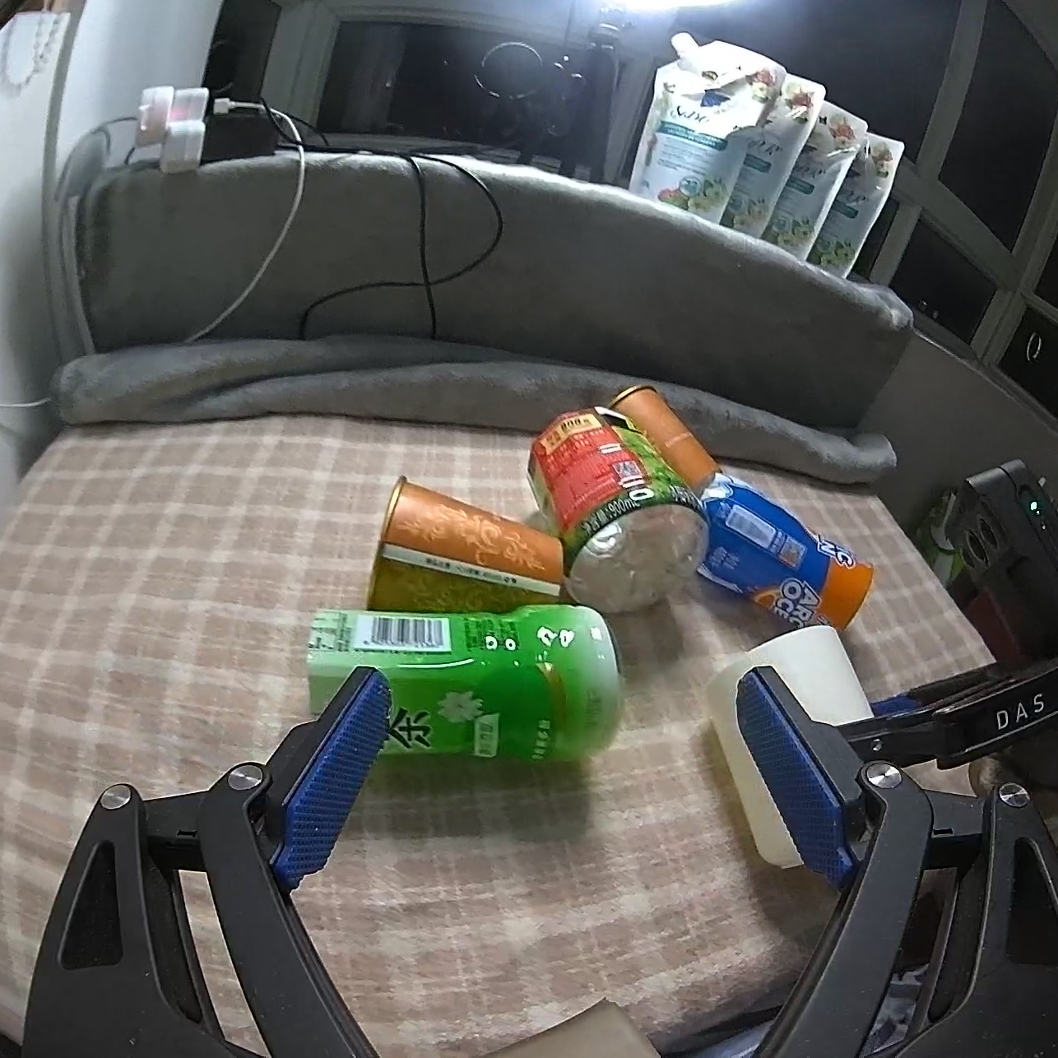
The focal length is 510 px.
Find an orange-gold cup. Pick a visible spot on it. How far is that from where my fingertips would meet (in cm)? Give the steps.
Where the fingertips would meet: at (564, 666), depth ~ 13.1 cm
Orange-gold cup: at (443, 554), depth ~ 21.7 cm
Ahead = object depth - fingertip depth = 21.7 - 13.1 = 8.6 cm
Right of the fingertips ~ -5.3 cm
Down from the fingertips ~ -2.6 cm
Straight-line distance = sqrt(ahead**2 + right**2 + down**2) = sqrt(8.6**2 + (-5.3)**2 + (-2.6)**2) = 10.4 cm
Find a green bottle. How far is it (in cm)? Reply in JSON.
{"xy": [526, 684], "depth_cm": 17.6}
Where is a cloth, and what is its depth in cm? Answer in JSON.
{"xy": [522, 933], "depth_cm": 15.3}
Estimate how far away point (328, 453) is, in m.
0.329
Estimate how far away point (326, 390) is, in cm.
34.5
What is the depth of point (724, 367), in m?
0.457
